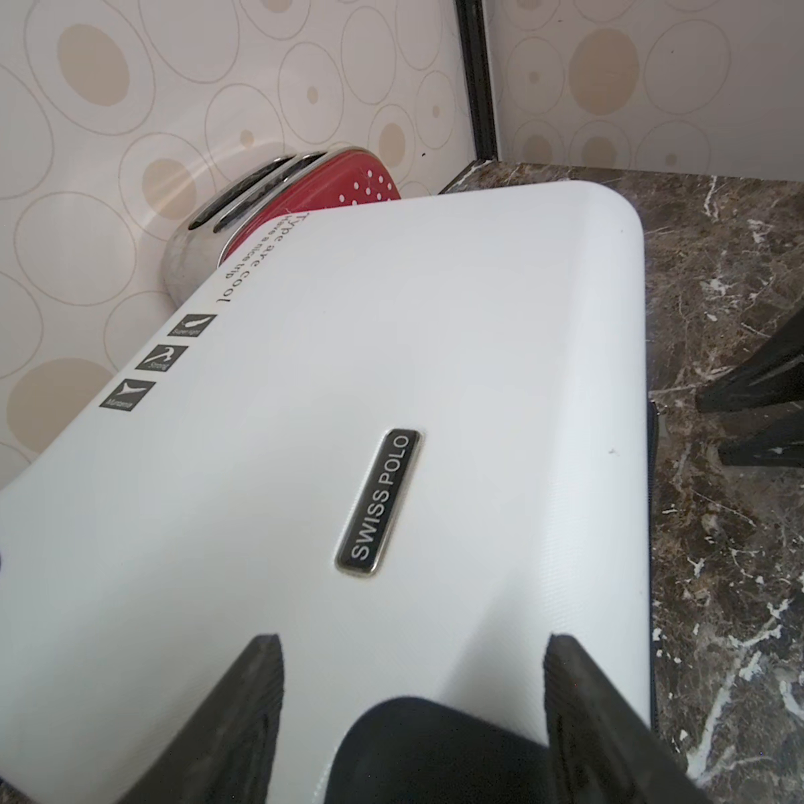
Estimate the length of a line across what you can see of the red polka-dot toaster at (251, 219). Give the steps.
Real span ≈ 25.3 cm
Opposite edges: (162, 263), (377, 158)
Span in pixels = √((377 − 162)² + (263 − 158)²) = 239 px
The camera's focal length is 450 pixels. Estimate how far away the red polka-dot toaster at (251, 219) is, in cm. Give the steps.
Distance from the camera = focal length × real span / span in pixels = 450 × 25.3 / 239 = 47.6 cm
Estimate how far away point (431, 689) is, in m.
0.112
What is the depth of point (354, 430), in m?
0.173
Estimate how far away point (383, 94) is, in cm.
66.8
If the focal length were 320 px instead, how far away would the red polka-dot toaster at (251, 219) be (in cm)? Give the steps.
Distance from the camera = focal length × real span / span in pixels = 320 × 25.3 / 239 = 33.9 cm
